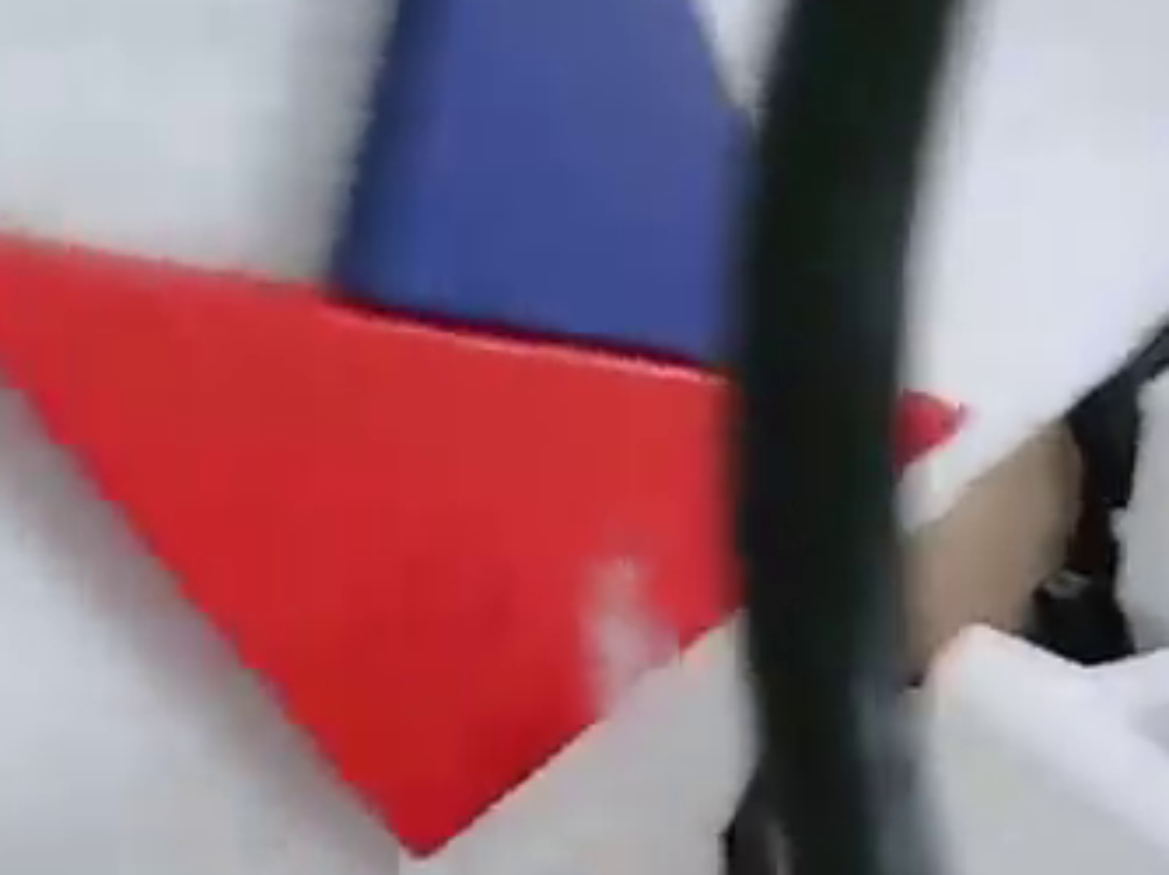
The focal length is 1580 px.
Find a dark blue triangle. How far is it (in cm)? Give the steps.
Position in the image: (558, 141)
Edges: (386, 51), (732, 106)
Apparent size = sqrt((732 - 386)^2 + (106 - 51)^2) = 350 px
Actual size: about 2.8 cm
Distance from the camera = focal length * actual size / apparent size = 1580 * 2.8 / 350 = 12.6 cm
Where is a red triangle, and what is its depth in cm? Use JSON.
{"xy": [393, 502], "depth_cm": 12.7}
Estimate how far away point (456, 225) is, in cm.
12.1
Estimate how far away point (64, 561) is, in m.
0.127
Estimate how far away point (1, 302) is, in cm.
10.7
